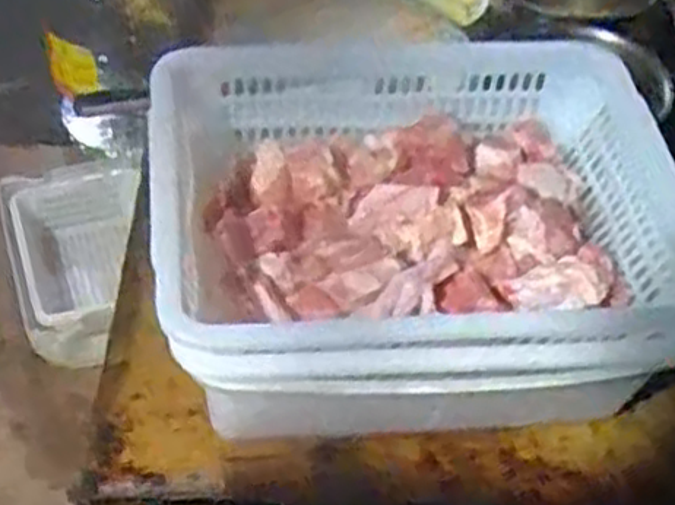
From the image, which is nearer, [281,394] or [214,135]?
[281,394]

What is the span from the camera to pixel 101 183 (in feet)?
5.935

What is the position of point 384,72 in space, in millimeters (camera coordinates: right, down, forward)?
(33, -130, 723)

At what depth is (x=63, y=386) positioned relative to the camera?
65.55 inches

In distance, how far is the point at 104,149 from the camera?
2.023 metres

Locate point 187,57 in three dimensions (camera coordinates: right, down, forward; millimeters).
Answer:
(-106, -137, 687)

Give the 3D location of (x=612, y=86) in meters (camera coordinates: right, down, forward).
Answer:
(0.192, -0.115, 0.714)

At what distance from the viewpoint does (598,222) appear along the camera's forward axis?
0.706 m

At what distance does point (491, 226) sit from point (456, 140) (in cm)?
8.1

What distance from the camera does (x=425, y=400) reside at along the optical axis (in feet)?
2.039

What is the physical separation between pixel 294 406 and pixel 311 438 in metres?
0.055

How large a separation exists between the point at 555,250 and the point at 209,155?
26.4 cm

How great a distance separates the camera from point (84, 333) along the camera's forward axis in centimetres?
153.4

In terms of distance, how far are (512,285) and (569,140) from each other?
0.150 metres

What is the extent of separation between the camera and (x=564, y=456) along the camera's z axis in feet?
2.278

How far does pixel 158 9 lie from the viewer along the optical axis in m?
2.132

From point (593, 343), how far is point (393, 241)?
5.71 inches

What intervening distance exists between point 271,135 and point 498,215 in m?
0.185

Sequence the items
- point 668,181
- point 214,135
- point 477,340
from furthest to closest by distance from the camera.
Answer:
point 214,135 → point 668,181 → point 477,340

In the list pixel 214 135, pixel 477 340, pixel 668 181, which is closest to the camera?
pixel 477 340

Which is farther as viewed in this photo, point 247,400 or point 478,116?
point 478,116

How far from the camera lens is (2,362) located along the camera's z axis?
1.653m
